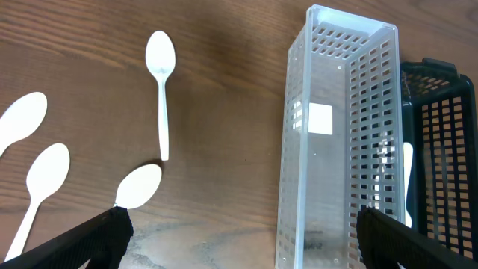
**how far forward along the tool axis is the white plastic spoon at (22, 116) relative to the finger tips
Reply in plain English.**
18.9 cm forward.

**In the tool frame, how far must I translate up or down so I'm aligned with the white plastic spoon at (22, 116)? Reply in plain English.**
It's 3.2 cm down in the gripper's frame.

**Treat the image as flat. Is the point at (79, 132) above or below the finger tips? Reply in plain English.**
In the image, the point at (79, 132) is above the finger tips.

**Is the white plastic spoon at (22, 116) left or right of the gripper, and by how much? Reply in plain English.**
That's 25.4 cm left.

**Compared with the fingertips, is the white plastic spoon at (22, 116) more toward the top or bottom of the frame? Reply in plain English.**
The white plastic spoon at (22, 116) is closer to the top edge than the fingertips.

